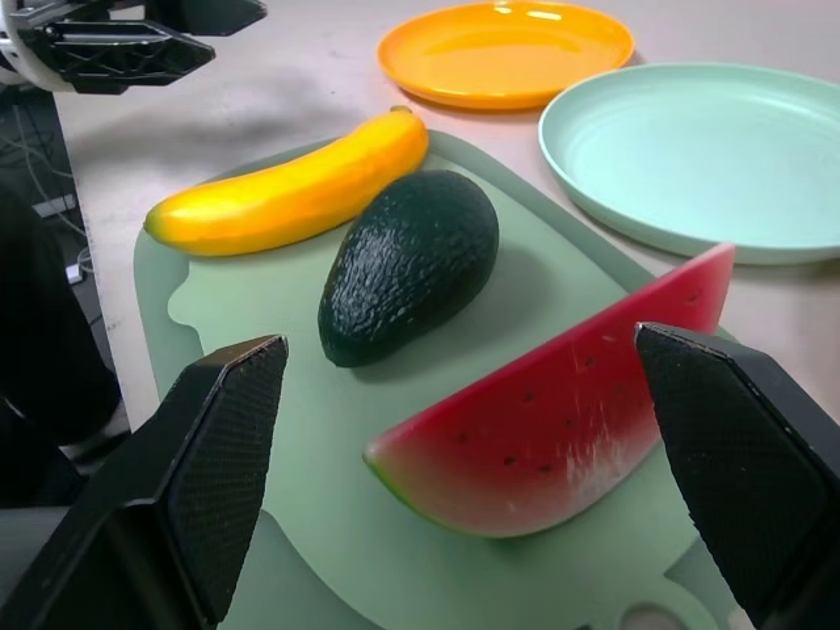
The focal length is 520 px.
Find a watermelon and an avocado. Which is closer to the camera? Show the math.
Watermelon: pixel (565, 419), depth: about 14.0 cm
Avocado: pixel (408, 264), depth: about 19.0 cm
Comparison: 14.0 < 19.0
Closer to the camera: watermelon
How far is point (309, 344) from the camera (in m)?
0.223
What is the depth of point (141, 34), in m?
0.252
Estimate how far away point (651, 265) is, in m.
0.239
